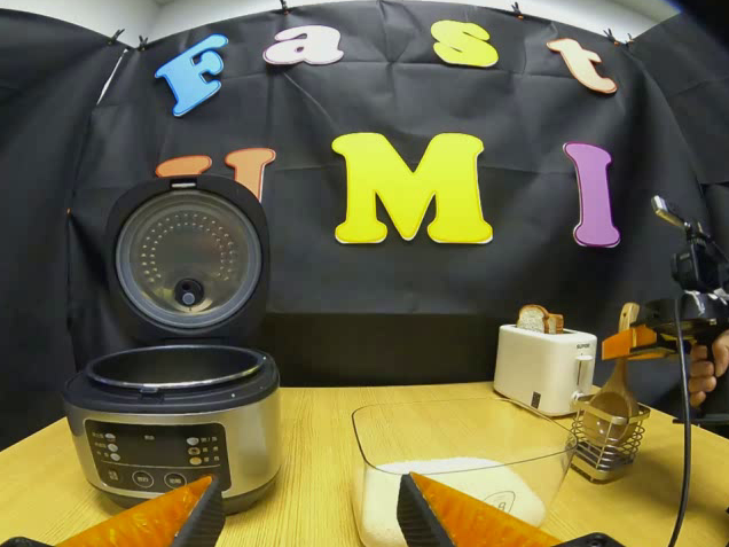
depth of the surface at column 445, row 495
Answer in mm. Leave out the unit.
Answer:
107
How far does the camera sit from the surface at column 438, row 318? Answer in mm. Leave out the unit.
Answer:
721
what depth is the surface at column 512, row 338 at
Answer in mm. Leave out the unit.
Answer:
636
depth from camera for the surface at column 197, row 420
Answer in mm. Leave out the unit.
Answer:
216
